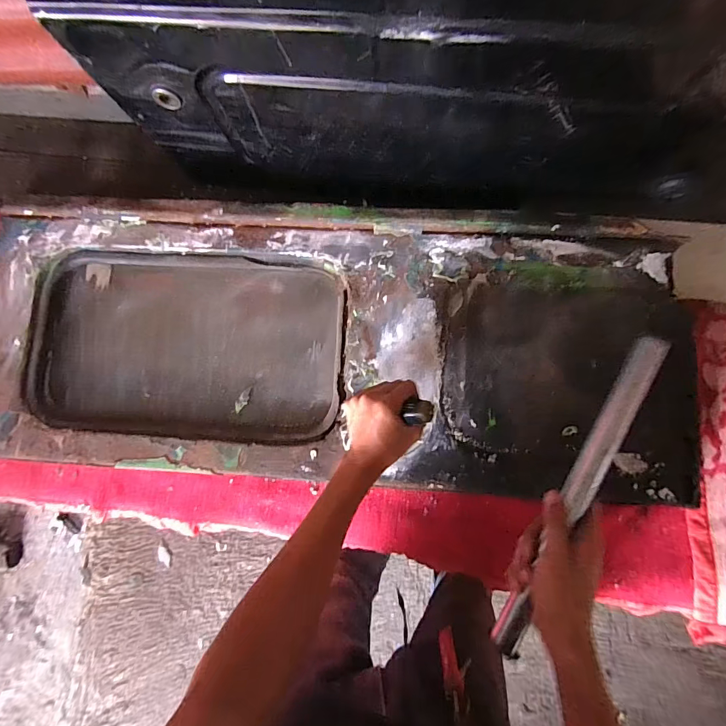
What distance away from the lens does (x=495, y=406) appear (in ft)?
1.796

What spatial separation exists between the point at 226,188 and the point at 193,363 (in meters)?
0.315

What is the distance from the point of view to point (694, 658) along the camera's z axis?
3.769ft

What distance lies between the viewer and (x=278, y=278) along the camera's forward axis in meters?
0.585

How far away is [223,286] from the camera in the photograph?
58.7cm

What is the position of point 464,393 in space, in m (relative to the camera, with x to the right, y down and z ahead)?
(0.140, 0.040, 0.551)

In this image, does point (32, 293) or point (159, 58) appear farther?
point (32, 293)

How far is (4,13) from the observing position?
43.8 centimetres

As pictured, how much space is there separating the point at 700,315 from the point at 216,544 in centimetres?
130.5

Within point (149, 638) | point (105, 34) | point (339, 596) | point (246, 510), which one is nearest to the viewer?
point (105, 34)

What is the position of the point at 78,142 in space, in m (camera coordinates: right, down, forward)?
(-0.507, -0.394, 0.690)

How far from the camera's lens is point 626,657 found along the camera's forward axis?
1180mm

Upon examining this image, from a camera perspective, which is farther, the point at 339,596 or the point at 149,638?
the point at 149,638

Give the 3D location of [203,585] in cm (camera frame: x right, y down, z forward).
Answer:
(-47.7, 66.1, 124.0)

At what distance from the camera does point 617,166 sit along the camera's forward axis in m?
0.576

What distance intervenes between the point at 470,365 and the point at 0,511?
1.670m

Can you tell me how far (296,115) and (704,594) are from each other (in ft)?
2.689

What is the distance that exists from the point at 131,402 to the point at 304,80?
1.584 feet

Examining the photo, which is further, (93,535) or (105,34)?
(93,535)

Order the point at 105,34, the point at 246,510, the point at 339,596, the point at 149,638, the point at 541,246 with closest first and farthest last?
the point at 105,34
the point at 541,246
the point at 246,510
the point at 339,596
the point at 149,638

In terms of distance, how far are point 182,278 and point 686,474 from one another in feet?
2.417

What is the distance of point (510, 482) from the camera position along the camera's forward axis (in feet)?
1.754

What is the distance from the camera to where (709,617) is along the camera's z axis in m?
0.557
